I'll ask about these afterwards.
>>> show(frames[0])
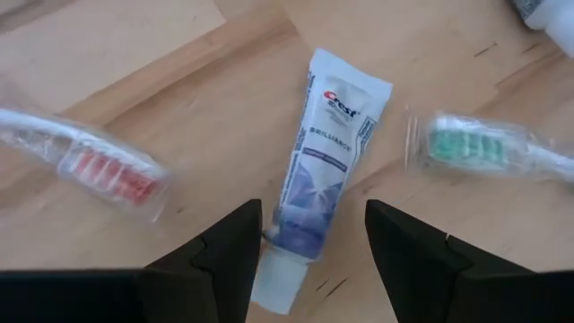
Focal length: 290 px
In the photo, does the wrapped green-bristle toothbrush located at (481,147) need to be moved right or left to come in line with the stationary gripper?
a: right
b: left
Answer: b
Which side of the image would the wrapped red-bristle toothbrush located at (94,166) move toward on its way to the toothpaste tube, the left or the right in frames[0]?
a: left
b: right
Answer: b
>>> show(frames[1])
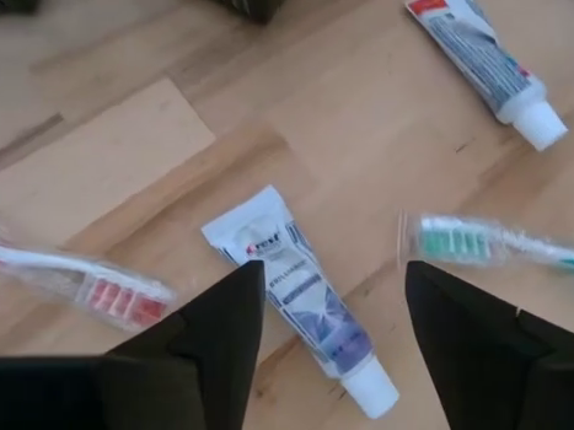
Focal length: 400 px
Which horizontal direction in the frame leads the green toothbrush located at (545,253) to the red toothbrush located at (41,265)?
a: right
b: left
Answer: b
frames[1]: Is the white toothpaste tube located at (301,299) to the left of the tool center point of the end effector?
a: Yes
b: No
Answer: a
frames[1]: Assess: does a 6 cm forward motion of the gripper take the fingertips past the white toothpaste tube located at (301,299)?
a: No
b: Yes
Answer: b
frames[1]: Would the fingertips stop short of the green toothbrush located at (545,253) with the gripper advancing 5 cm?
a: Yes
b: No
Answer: a
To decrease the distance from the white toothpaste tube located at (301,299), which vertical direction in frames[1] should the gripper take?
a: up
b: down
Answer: b
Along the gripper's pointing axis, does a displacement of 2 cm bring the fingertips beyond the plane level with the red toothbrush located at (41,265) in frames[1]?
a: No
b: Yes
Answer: a
